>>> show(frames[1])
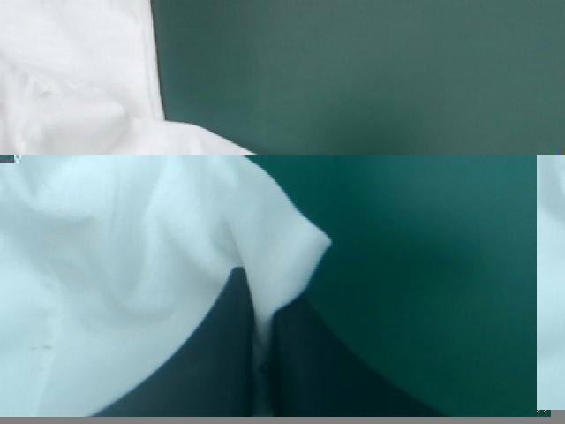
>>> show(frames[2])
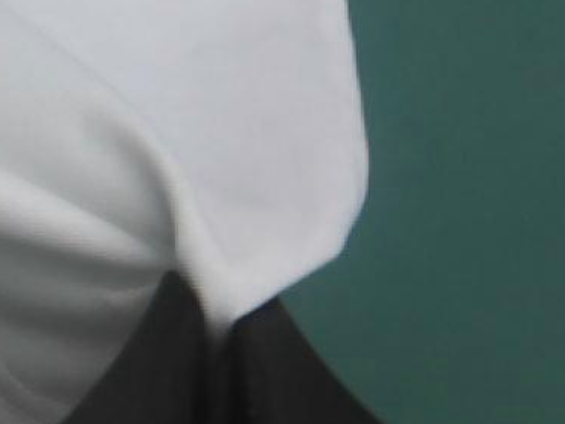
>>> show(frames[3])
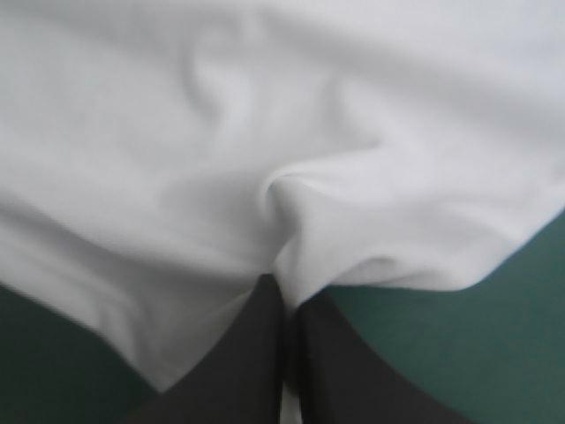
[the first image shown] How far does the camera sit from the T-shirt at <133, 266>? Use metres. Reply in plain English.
About 0.151 m from the camera.
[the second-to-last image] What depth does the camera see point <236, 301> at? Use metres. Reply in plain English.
About 0.108 m from the camera.
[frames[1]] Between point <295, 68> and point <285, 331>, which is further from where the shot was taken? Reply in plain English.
Point <295, 68> lies farther out.
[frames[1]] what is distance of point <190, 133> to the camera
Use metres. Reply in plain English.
It's about 0.154 m away.
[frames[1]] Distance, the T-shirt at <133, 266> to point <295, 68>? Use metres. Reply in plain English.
0.088 m or so.
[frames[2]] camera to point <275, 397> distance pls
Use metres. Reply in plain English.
Roughly 0.085 m.
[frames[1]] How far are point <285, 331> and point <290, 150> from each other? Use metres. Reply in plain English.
They're about 0.074 m apart.
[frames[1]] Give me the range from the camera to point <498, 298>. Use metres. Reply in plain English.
0.146 m from the camera.
